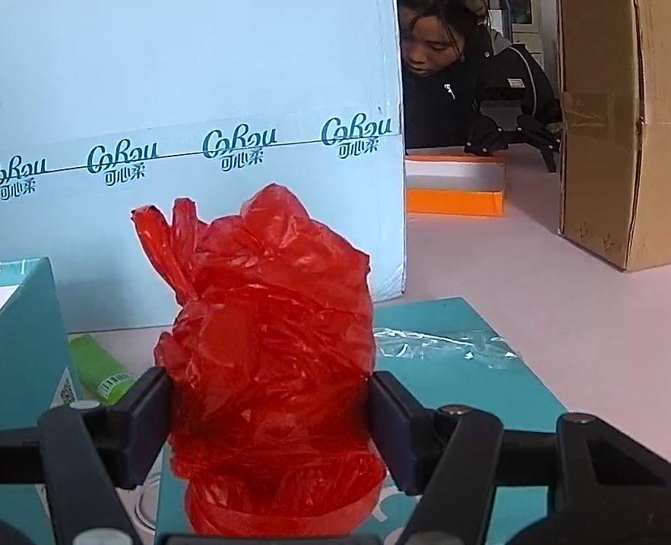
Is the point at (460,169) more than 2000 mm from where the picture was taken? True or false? False
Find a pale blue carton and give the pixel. (127,121)
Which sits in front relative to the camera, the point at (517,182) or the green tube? The green tube
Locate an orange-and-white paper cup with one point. Orange-and-white paper cup not visible
